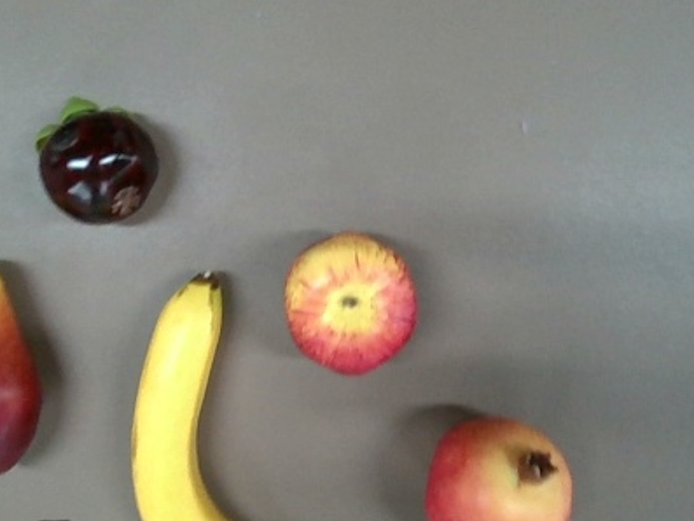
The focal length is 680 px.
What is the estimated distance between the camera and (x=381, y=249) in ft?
1.126

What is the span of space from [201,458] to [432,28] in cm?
28.6

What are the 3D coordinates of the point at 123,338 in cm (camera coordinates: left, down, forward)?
(13.4, 4.7, 39.7)

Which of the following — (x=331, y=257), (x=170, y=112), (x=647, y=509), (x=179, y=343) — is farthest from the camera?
(x=647, y=509)

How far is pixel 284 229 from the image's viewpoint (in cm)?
39.6

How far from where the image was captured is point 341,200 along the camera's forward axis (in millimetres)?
396

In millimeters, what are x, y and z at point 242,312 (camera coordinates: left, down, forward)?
(62, 31, 399)

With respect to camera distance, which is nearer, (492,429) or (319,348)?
(319,348)

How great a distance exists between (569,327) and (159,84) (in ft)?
0.908

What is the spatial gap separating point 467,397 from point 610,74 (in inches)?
8.01

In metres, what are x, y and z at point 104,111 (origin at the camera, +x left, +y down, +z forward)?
(0.126, -0.077, 0.349)

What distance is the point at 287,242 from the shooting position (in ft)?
1.302

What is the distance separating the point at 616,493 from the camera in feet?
1.363

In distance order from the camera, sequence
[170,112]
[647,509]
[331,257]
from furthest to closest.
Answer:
[647,509] > [170,112] > [331,257]

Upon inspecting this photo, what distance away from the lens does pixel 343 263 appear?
333 millimetres

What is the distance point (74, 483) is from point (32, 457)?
3.0 cm

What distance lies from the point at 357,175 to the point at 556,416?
7.41 inches

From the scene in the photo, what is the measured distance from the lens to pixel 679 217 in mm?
405

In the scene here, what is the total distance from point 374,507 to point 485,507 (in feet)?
0.305

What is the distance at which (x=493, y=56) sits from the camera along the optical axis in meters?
0.394

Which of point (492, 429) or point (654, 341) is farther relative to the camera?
point (654, 341)

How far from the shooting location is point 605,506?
416 millimetres

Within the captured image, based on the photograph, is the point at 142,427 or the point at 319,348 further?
the point at 142,427
